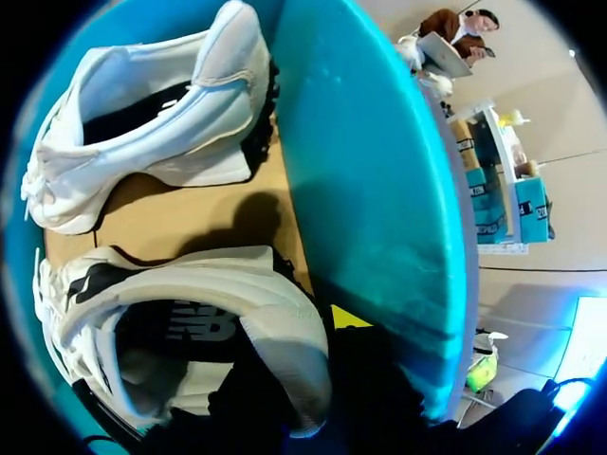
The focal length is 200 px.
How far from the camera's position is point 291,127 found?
0.431ft

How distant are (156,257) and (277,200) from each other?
11.8 centimetres

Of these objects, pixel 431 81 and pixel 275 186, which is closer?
pixel 275 186

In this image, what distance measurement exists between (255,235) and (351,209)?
9.7 centimetres

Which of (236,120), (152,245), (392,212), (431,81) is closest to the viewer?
(392,212)

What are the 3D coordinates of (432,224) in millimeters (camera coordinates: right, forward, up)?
(32, 48, 2)

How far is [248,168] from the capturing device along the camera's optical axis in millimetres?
142

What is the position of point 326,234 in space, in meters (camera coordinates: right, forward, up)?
(0.006, 0.118, -0.001)

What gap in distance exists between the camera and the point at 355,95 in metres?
0.06

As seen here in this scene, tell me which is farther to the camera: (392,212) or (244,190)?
(244,190)

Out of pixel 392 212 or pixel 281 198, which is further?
pixel 281 198

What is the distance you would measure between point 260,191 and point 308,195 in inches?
2.02

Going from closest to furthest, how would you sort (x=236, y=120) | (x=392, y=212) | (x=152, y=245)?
1. (x=392, y=212)
2. (x=236, y=120)
3. (x=152, y=245)

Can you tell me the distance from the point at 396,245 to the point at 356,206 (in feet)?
0.09

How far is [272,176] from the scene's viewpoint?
0.16 m

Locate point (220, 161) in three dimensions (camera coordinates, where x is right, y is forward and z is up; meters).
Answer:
(-0.067, 0.121, 0.050)

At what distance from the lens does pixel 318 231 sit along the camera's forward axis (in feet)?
0.43

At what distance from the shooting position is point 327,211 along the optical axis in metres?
0.11

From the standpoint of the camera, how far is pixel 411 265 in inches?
2.35

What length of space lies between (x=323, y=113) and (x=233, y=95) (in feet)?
0.15

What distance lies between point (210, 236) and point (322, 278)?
95 millimetres

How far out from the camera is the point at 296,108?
11.4cm

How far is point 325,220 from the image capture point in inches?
4.52
